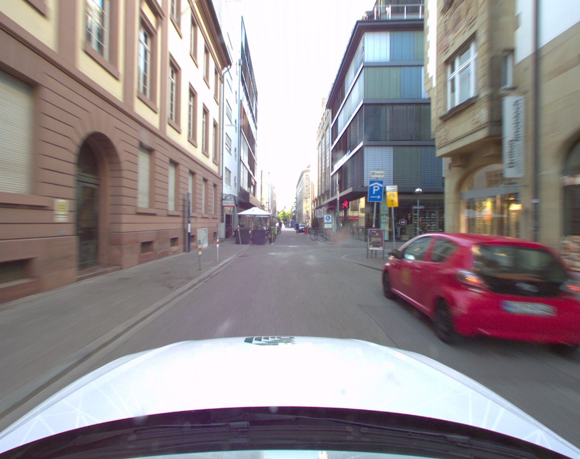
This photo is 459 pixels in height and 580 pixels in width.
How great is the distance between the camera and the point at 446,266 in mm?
4409

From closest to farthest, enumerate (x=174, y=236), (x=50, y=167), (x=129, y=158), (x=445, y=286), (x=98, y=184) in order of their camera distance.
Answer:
(x=445, y=286) → (x=50, y=167) → (x=98, y=184) → (x=129, y=158) → (x=174, y=236)

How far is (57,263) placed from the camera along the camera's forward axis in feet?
19.7

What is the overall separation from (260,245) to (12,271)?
14990 millimetres

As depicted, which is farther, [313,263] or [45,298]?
[313,263]

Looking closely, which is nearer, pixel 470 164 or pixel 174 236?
pixel 470 164

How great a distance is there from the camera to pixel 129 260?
359 inches

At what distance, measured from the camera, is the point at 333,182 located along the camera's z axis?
129 feet

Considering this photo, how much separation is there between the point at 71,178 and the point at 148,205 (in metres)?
4.50

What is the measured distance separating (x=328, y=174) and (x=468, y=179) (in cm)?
3424

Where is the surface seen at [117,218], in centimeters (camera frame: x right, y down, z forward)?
(-503, -31, 850)

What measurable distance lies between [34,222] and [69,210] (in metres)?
0.96

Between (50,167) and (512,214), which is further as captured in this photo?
(512,214)

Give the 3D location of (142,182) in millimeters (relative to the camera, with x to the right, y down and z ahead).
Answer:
(-5271, -1636, 10438)

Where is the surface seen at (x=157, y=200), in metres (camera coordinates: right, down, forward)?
(-5.07, -1.10, 11.19)

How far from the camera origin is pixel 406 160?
2446cm

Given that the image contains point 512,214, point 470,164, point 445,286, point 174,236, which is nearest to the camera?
point 445,286

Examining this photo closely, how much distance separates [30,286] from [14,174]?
2067 millimetres

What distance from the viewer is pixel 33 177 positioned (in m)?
5.62

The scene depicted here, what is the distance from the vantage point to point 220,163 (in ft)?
75.2

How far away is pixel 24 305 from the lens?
4.87 metres

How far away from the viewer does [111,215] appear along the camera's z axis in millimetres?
8719

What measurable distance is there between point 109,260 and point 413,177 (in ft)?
72.7
